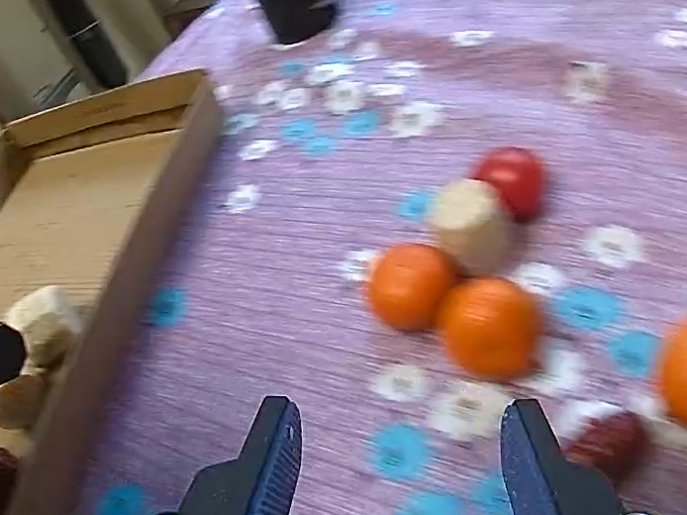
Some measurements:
To end up at the oranges, should the loose date be nudged left or right? Left.
Hey, can you tell me if one of the oranges is wider than 0.65 inches? Yes.
Compared with the loose date, is the oranges down or up in the picture? Up.
